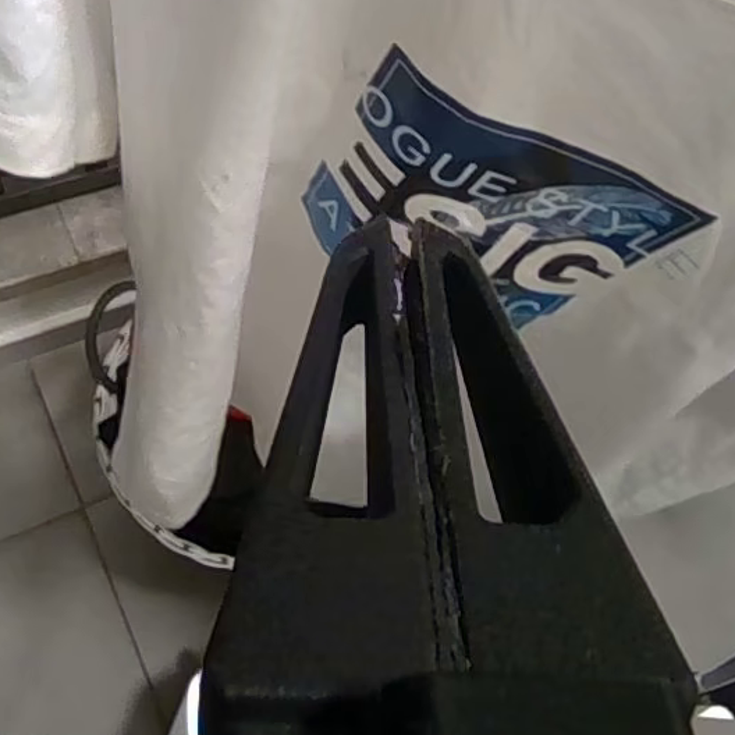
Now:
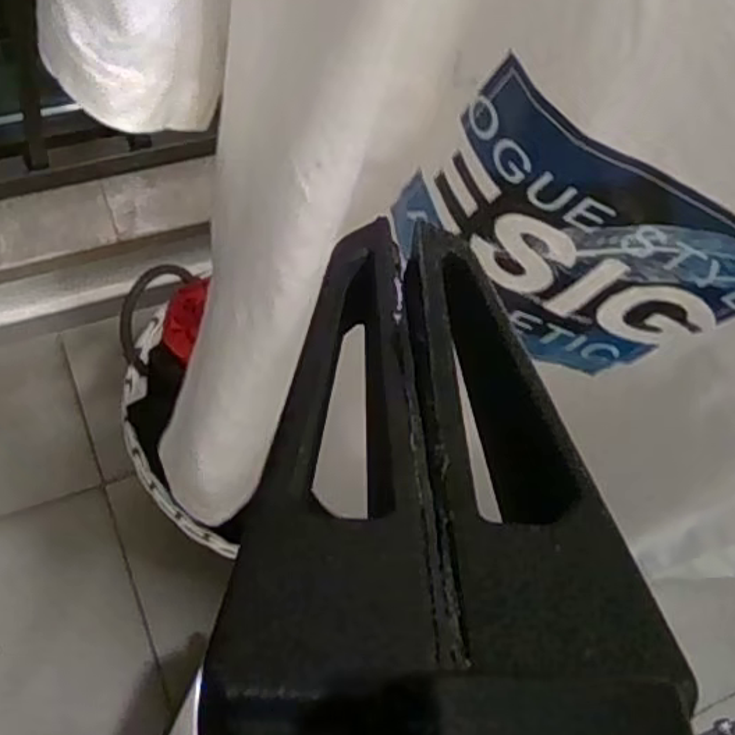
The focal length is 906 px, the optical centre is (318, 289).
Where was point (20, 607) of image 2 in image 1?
[6, 636]
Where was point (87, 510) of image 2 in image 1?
[68, 534]
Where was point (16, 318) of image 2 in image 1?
out of view
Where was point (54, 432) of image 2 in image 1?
[29, 458]
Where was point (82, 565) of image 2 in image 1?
[66, 589]
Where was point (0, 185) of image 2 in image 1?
out of view
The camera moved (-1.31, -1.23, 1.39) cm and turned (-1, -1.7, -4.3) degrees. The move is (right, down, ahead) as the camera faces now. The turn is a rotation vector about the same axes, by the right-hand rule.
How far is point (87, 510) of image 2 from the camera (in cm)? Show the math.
Match in image 1: (68, 534)
Lens distortion: small
Corrected for the turn = (68, 534) rotated by (1, 1.7, 4.3) degrees = (81, 497)
Disparity in y = 497 − 510 = -13 px
Pixels from centre = 497 − 289 = 208 px
Depth = (focal length × move down − pixels from centre × move ahead) / disparity = (906 × (-1.23) − 208 × 1.39) / (-13) = (-1114.38 − 289.12) / (-13) = -1403.5 / (-13) = 108.0 cm
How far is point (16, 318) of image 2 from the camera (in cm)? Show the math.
Match in image 1: out of view, so can't triangulate
Estimated depth ≈ 106.0 cm
